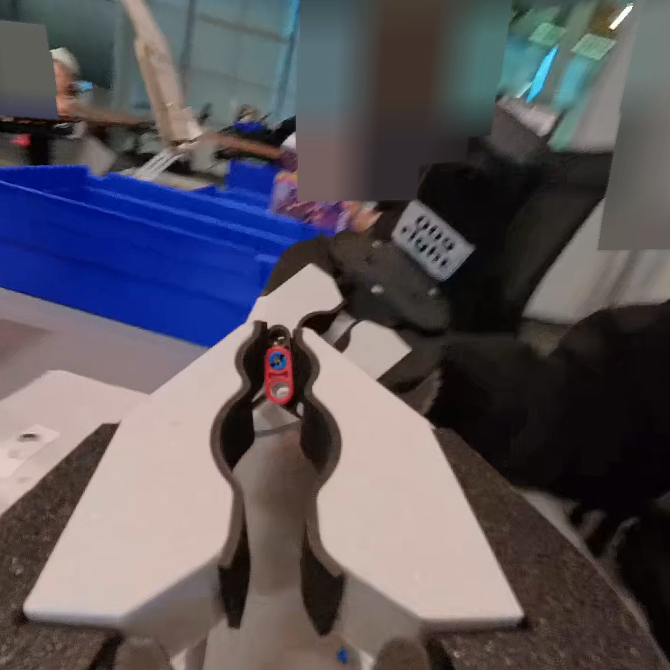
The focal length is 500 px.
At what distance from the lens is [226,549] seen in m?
0.069

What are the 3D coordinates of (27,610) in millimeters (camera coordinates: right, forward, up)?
(-40, 57, -35)

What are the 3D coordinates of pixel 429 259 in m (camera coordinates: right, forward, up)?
(0.047, 0.280, 0.039)

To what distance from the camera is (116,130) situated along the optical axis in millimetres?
4418

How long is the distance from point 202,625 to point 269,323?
0.479 ft

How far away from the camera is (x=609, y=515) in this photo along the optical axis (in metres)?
0.398

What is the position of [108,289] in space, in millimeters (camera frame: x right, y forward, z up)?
(-210, 444, 42)

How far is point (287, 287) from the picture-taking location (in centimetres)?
22.5

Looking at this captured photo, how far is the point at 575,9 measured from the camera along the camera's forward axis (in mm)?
4610

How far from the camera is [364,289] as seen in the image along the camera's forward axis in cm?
24.9

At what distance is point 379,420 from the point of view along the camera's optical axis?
0.325 feet

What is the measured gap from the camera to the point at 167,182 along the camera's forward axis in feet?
4.662

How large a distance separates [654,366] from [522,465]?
0.353 ft

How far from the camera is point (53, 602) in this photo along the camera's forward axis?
2.30 inches
